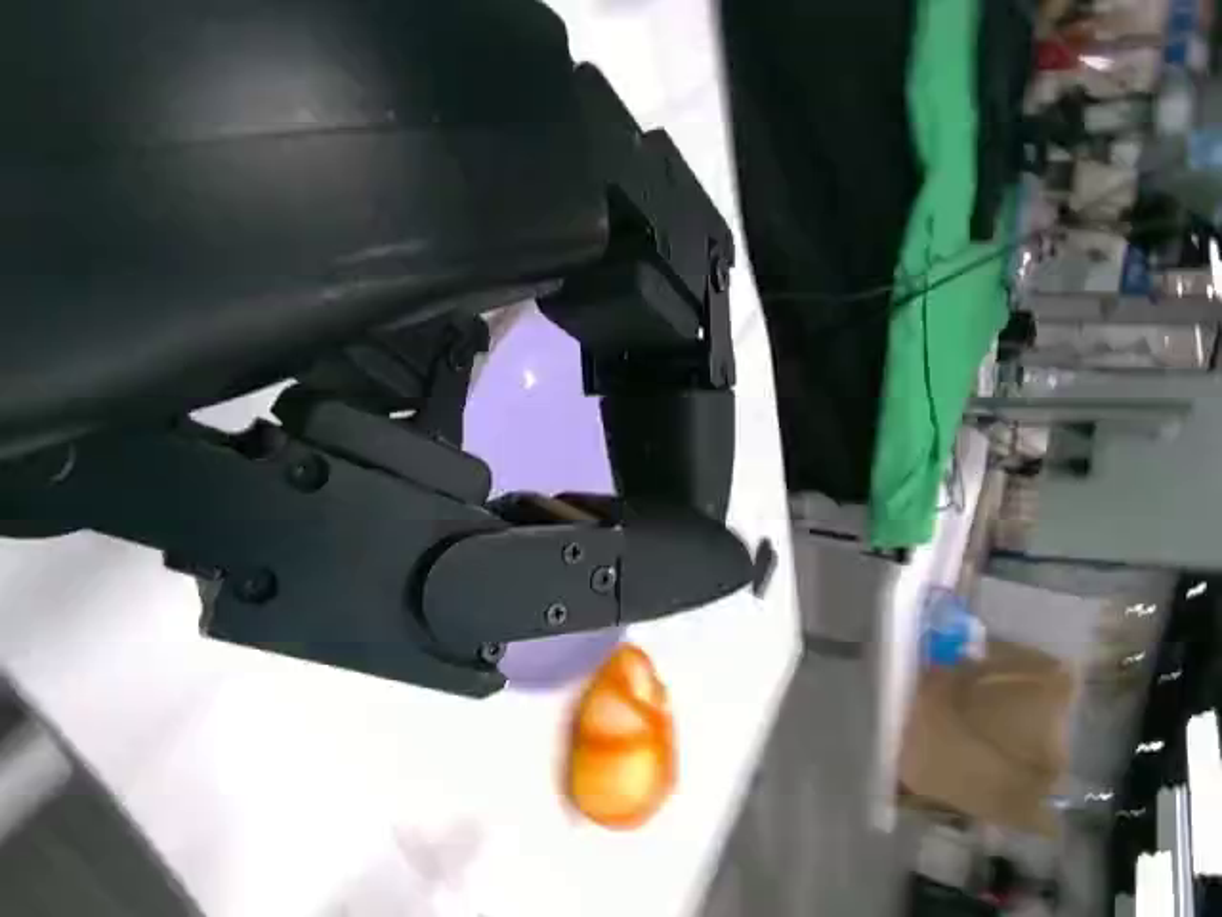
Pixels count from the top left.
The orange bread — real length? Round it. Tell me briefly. Maybe 10 centimeters.
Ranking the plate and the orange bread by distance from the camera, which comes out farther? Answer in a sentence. The farther one is the orange bread.
